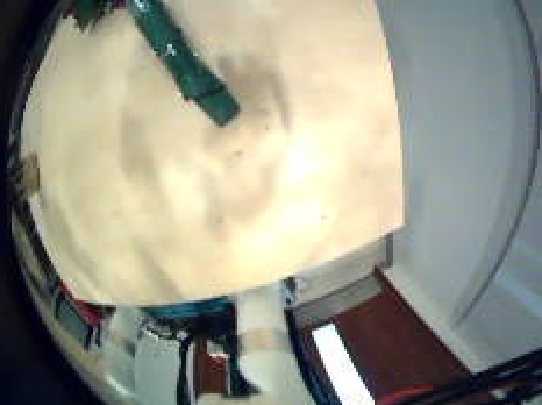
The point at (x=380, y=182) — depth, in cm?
I'd say 26.1cm.
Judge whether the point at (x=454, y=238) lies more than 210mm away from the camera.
yes
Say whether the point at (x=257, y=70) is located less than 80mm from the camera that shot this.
no
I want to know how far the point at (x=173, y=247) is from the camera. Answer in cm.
Maybe 28.9cm.
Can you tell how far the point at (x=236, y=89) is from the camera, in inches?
Depth: 7.6in.
